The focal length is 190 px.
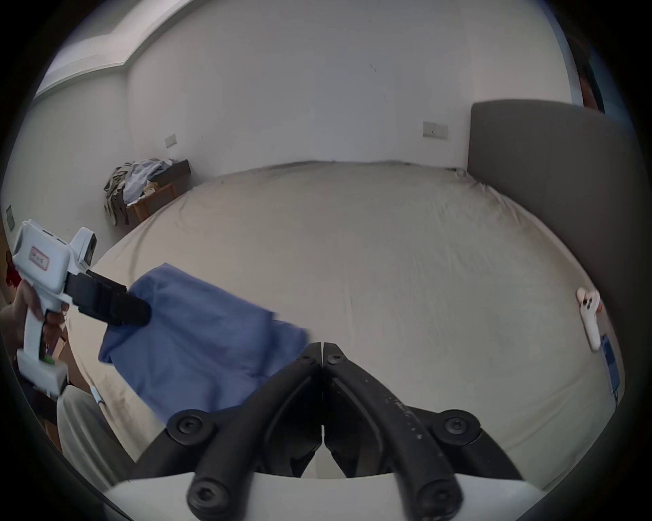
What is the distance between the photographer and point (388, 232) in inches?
16.44

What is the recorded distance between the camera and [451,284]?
279 millimetres

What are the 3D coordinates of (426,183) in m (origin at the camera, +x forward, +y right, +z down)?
(0.733, 0.443, -0.342)

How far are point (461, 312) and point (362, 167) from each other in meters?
0.993

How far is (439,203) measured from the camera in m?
0.551

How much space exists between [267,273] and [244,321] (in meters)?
0.110

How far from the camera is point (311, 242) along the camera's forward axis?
40.6 centimetres

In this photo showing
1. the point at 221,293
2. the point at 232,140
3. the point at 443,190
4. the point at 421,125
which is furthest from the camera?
the point at 232,140

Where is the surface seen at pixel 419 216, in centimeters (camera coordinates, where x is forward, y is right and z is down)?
(47.7, 25.5, -12.0)

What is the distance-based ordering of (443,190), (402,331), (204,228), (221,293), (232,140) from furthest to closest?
(232,140) > (443,190) > (204,228) > (221,293) > (402,331)

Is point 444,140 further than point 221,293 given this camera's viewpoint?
Yes

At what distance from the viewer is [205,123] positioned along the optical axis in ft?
3.593

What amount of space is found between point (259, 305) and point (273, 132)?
1.312 meters

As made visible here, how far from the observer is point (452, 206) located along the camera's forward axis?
20.93 inches

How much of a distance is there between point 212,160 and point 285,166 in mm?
717

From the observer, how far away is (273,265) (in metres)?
0.354

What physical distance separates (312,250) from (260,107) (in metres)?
1.298

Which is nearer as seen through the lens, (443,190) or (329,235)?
(329,235)

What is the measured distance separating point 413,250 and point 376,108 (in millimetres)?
1101

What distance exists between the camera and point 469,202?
0.564 meters

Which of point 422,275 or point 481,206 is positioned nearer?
point 422,275

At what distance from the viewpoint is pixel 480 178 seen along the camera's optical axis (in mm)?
831

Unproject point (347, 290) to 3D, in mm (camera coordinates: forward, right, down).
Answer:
(293, 33, 45)
